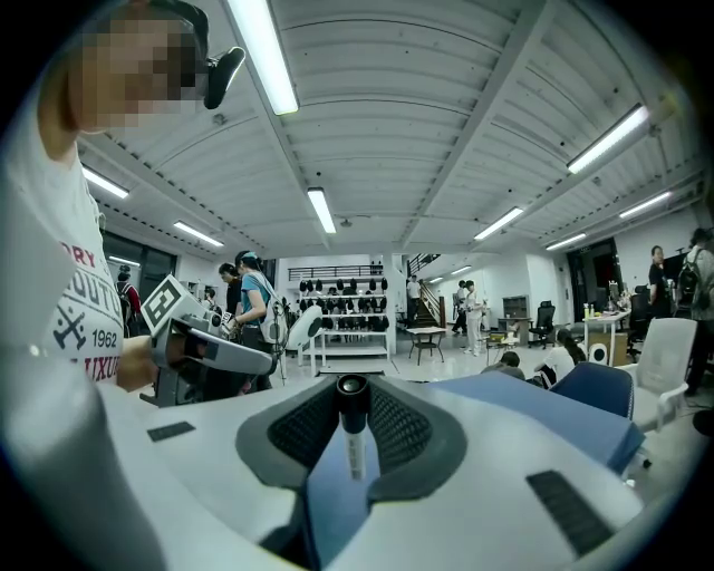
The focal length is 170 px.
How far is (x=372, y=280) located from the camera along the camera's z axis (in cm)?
360.1

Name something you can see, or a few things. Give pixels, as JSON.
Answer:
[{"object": "pen", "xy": [353, 429]}]

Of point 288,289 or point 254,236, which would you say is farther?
point 288,289

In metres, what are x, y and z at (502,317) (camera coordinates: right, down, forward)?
(4.064, 0.741, 3.820)

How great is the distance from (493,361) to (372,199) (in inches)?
148.84

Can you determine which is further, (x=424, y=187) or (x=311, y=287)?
(x=311, y=287)

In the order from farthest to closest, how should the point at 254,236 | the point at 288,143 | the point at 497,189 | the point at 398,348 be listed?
the point at 398,348 → the point at 254,236 → the point at 497,189 → the point at 288,143

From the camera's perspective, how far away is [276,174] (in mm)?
1847

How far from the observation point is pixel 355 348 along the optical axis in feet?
13.023

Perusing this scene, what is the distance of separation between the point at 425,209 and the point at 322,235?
2.188 meters

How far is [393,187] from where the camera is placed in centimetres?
227.6

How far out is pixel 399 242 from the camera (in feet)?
13.969

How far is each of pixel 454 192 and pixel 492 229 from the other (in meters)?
1.015

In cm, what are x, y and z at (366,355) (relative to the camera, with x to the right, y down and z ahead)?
(21.3, 150.9, 378.6)

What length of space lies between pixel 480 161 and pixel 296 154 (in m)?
2.298

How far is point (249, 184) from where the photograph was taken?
1.934 metres

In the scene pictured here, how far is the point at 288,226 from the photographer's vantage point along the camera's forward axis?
129.13 inches

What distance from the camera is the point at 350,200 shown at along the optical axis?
2575 millimetres
